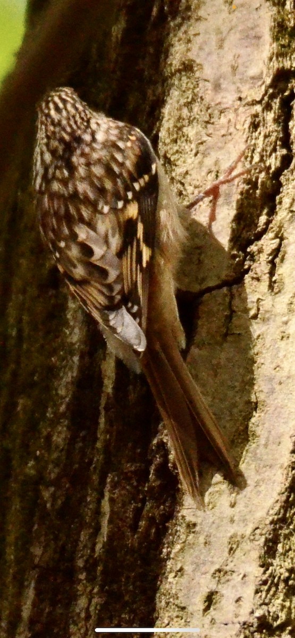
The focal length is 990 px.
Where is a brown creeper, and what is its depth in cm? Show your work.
Pixel: (123, 257)
Opposite edges: (59, 91), (200, 500)
Apparent size = √((200 − 59)² + (500 − 91)²) = 433 px
True size ≈ 12.0 cm
Depth = focal length × true size / apparent size = 990 × 12.0 / 433 = 27.4 cm
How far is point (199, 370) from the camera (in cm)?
25.7
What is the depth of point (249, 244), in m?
0.259
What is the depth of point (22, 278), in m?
0.311
